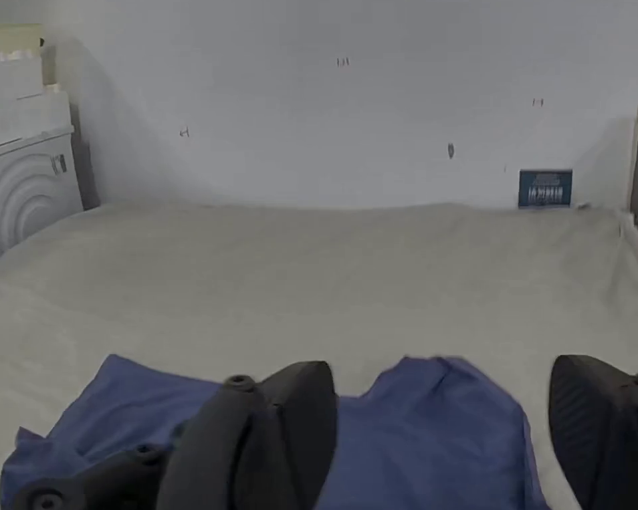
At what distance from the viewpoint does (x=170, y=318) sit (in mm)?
717

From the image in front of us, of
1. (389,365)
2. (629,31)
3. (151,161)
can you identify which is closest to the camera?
(389,365)

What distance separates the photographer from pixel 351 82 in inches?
43.31

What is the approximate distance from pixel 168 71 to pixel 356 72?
752mm

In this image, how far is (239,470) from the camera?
7.1cm

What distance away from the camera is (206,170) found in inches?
55.38

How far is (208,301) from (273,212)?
0.53m

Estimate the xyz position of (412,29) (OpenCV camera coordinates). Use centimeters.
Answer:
(24.2, -66.9, 96.9)

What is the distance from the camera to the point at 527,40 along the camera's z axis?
0.86 m

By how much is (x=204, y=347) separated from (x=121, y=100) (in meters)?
1.29

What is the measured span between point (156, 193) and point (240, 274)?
2.973ft

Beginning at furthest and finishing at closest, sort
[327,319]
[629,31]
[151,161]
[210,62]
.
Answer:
[151,161] > [210,62] > [629,31] > [327,319]

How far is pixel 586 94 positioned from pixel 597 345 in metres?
0.85

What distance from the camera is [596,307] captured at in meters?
0.53

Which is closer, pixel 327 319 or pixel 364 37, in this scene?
pixel 327 319

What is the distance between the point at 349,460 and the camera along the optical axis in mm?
411

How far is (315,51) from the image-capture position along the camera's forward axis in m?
1.09

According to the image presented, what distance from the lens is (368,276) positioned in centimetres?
78.2

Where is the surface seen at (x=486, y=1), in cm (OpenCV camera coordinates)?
(44.5, -74.2, 85.8)

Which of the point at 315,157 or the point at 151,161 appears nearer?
the point at 315,157

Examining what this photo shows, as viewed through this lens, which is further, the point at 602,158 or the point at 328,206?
the point at 328,206

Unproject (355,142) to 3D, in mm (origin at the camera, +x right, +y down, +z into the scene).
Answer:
(107, -355, 1176)

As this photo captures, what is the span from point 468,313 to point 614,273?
330 mm
